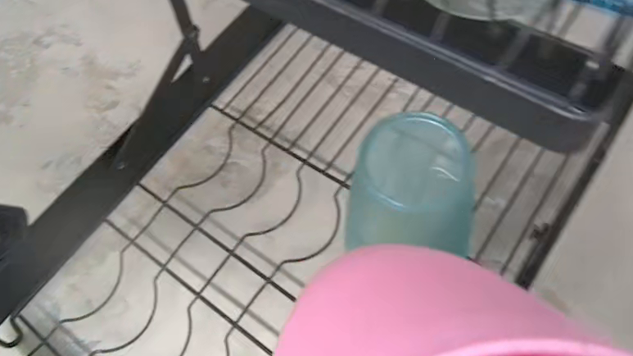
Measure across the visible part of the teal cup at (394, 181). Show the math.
Physical size ≈ 6.1 cm
Opposite edges: (350, 179), (474, 186)
Size in pixels = √((474 − 350)² + (186 − 179)²) = 124 px
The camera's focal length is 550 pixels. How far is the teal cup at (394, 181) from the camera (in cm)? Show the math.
Distance = focal length × physical size ÷ size in pixels = 550 × 6.1 ÷ 124 = 27.1 cm
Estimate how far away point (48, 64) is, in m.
0.569
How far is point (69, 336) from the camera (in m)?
0.401
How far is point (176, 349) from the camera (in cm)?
38.1
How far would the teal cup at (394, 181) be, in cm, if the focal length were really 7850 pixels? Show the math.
Distance = focal length × physical size ÷ size in pixels = 7850 × 6.1 ÷ 124 = 386.2 cm
